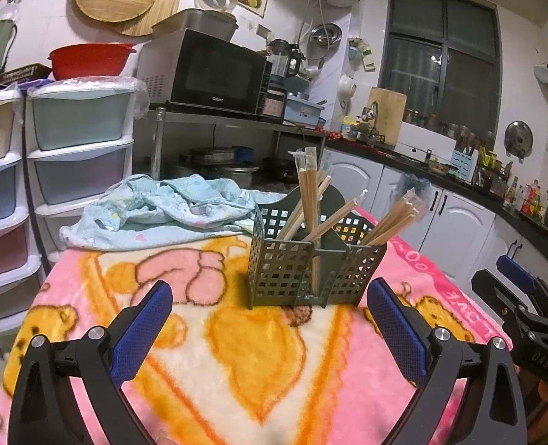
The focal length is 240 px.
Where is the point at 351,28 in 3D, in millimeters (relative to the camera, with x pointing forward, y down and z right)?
(1417, -1587, 658)

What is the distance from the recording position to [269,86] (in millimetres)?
959

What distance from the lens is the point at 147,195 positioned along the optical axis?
428 mm

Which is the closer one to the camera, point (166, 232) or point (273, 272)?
point (273, 272)

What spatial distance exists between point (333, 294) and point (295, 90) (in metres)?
1.383

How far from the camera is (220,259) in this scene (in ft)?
1.259

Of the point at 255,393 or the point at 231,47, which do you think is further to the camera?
the point at 231,47

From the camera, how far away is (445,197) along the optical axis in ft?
3.790

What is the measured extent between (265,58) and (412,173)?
1035 millimetres

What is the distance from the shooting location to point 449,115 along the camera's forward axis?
4.763 feet

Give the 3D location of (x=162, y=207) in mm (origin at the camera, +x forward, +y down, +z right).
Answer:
(425, -29, -213)

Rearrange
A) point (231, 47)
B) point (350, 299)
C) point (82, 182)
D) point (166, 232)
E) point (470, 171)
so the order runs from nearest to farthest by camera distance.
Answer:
point (350, 299)
point (166, 232)
point (82, 182)
point (231, 47)
point (470, 171)

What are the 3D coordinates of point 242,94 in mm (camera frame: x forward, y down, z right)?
(801, -478, -116)

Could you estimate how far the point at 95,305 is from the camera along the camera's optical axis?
0.227 m

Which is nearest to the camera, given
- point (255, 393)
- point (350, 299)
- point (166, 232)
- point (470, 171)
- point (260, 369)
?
point (255, 393)

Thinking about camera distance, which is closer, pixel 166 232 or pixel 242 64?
pixel 166 232

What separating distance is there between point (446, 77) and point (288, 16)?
141.8 cm

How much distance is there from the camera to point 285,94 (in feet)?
3.351

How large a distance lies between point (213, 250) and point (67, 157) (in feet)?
1.536

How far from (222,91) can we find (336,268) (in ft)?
2.357

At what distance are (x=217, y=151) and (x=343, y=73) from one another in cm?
133.2

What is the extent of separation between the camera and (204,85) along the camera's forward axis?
667 mm

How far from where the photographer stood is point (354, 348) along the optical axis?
0.262 meters
